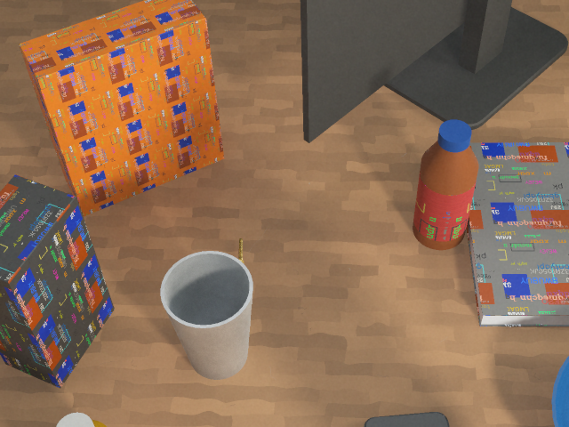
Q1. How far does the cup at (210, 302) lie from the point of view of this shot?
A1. Roughly 82.5 centimetres

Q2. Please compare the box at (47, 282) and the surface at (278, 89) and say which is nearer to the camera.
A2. The box at (47, 282)

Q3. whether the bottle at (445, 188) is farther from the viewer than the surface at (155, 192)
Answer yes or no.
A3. No

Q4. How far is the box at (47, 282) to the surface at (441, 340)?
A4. Roughly 37.2 centimetres

